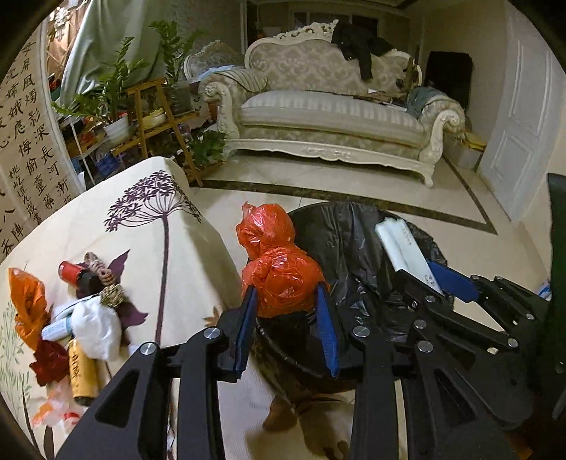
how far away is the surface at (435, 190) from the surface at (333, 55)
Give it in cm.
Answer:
141.6cm
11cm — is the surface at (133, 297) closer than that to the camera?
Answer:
no
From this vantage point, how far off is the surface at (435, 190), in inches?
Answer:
53.6in
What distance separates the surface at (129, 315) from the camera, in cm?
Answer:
13.1cm
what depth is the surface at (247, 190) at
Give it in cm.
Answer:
130.3cm
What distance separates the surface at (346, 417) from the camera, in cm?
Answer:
20.8cm
